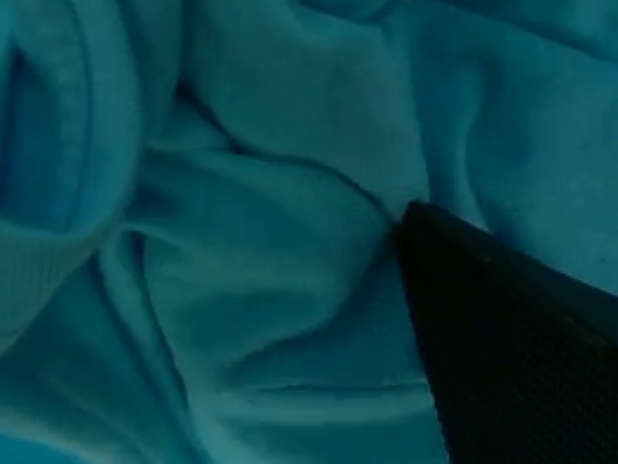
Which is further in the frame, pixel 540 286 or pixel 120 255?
pixel 120 255

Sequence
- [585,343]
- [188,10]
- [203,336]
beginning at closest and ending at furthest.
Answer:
[585,343], [188,10], [203,336]

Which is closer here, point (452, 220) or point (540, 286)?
point (540, 286)

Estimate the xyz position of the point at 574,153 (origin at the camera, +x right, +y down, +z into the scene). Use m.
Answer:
(0.041, -0.013, 0.155)

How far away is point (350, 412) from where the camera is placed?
0.155m

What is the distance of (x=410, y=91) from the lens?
0.490 ft

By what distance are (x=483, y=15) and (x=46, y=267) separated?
0.079 meters

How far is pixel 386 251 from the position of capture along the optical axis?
150 millimetres

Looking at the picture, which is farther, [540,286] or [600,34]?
[600,34]

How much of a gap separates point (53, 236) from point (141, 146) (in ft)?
0.058

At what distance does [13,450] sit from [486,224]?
92 mm

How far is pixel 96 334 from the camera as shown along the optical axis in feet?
0.477

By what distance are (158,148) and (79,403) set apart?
42 millimetres

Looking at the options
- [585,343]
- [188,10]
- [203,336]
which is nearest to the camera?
[585,343]

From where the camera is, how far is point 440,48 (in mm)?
150

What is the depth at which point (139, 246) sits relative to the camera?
14.4 cm

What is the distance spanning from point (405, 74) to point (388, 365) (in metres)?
0.046

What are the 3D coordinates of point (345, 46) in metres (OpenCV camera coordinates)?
(0.005, -0.025, 0.127)

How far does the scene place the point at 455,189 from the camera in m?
0.155

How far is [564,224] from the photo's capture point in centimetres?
15.9

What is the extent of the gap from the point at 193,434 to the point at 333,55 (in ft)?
0.236

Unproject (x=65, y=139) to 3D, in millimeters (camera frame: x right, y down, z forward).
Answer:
(-34, -13, 126)

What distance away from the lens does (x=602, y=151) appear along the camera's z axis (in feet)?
0.508
